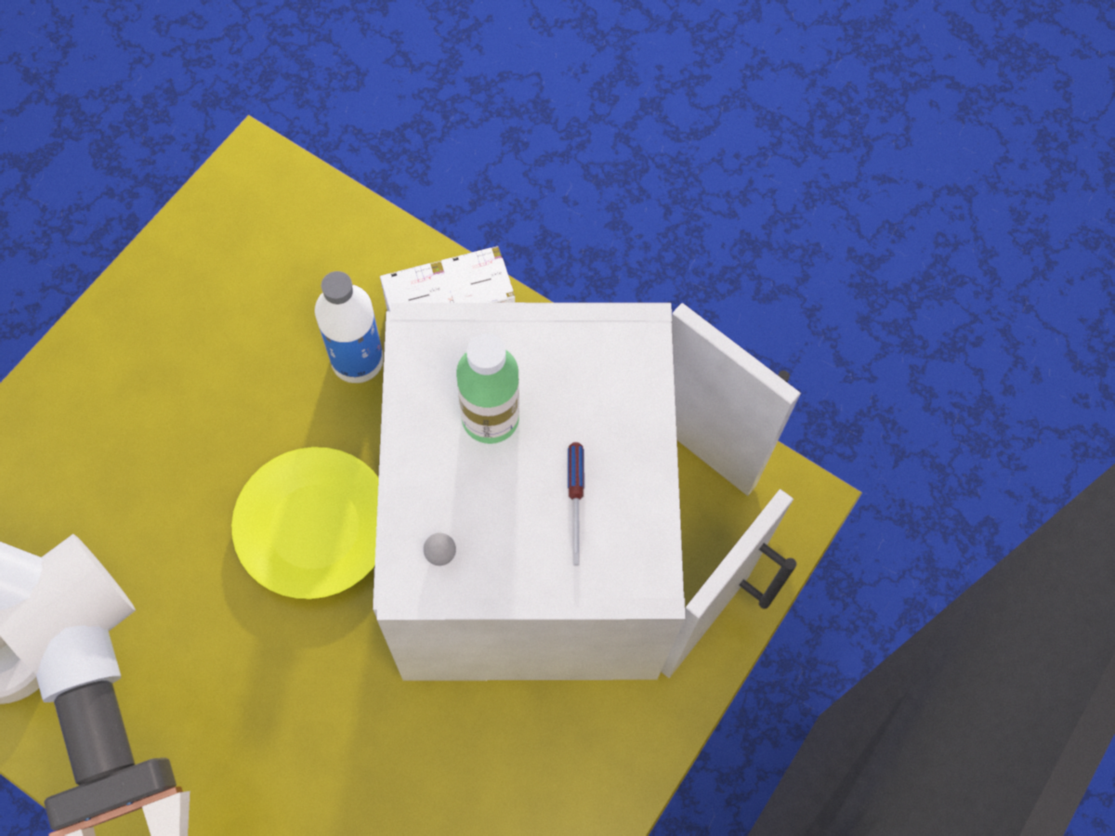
The ball at x=439, y=549 is at a depth of 3.6 ft.
Measured in 3D, the distance from the plate at x=308, y=523 to the bottle at x=348, y=329 is 0.7 ft.
From the look of it, the point at x=339, y=520 is 4.6 ft from the camera.
From where the picture was taken, the plate at x=308, y=523 is about 4.5 ft away.
From the viewpoint of this photo, the screwdriver at x=575, y=492 is 3.7 ft away.
In this image, the depth of the bottle at x=348, y=329 is roughly 4.4 ft.
Out of the point at x=622, y=481 and the point at x=491, y=106, the one further from the camera is the point at x=491, y=106.
